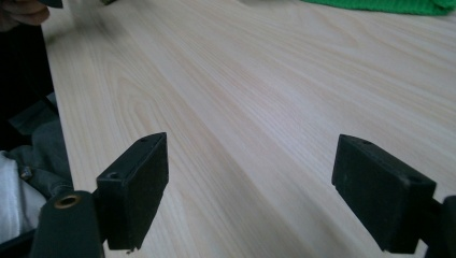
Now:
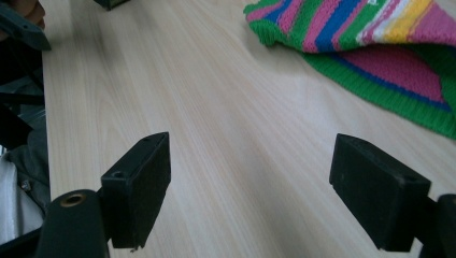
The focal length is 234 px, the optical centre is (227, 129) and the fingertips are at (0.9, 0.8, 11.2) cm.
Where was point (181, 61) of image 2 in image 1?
[182, 22]
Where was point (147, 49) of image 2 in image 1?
[149, 21]
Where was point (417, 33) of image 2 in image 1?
out of view
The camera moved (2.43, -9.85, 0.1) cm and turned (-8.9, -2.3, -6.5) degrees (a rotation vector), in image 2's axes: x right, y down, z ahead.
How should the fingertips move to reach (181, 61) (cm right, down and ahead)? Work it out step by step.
Match in image 1: (182, 22)
Lens distortion: small
Corrected for the turn = (182, 22) rotated by (8.9, 2.3, 6.5) degrees = (204, -29)
Parallax in y = -29 - 61 = -90 px
Pixels from centre = -29 - 129 = -158 px
Depth = (focal length · move down - pixels from centre · move ahead) / parallax = (234 · (-9.85) - (-158) · 0.1) / (-90) = (-2304.9 - (-15.8)) / (-90) = -2289.1 / (-90) = 25.4 cm
Right of the camera = (x - centre x) · depth / focal length = (181 - 227) · 25.4 / 234 = -5.0 cm
Down from the camera = (y - centre y) · depth / focal length = (61 - 129) · 25.4 / 234 = -7.4 cm
From the fingertips = (right, down, depth) - fingertips = (-5.0, -7.4, 25.4) - (0.9, 0.8, 11.2) = (-5.9, -8.2, 14.2) cm
Between the fingers? no
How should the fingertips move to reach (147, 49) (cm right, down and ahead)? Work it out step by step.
Match in image 1: (149, 21)
Lens distortion: small
Corrected for the turn = (149, 21) rotated by (8.9, 2.3, 6.5) degrees = (168, -34)
Parallax in y = -34 - 49 = -83 px
Pixels from centre = -34 - 129 = -163 px
Depth = (focal length · move down - pixels from centre · move ahead) / parallax = (234 · (-9.85) - (-163) · 0.1) / (-83) = (-2304.9 - (-16.3)) / (-83) = -2288.6 / (-83) = 27.6 cm
Right of the camera = (x - centre x) · depth / focal length = (147 - 227) · 27.6 / 234 = -9.4 cm
Down from the camera = (y - centre y) · depth / focal length = (49 - 129) · 27.6 / 234 = -9.4 cm
From the fingertips = (right, down, depth) - fingertips = (-9.4, -9.4, 27.6) - (0.9, 0.8, 11.2) = (-10.3, -10.2, 16.4) cm
Between the fingers? no
